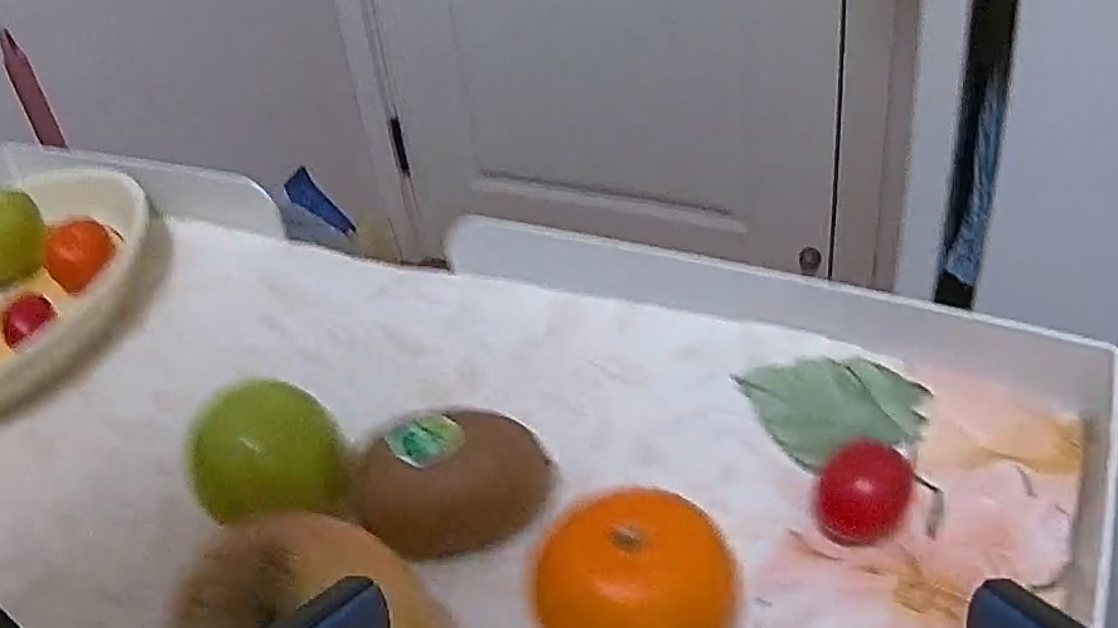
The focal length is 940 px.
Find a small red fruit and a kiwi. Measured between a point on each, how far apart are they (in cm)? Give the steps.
Small red fruit: at (865, 481), depth: about 28.9 cm
Kiwi: at (453, 481), depth: about 28.4 cm
Difference in the image plane: about 12.8 cm
Depth difference = 28.9 - 28.4 = 0.5 cm
Total distance = sqrt(difference in the image plane^2 + depth difference^2) = sqrt(12.8^2 + 0.5^2) = 12.8 cm
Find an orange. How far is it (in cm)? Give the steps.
Position in the image: (634, 571)
Edges: (533, 588), (736, 588)
Size in pixels = 736 - 533 = 203 px
Actual size: about 5.6 cm
Distance = focal length * actual size / size in pixels = 940 * 5.6 / 203 = 25.9 cm
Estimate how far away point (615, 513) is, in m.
0.26
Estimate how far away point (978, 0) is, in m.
0.33
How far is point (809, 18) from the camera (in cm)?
116.0
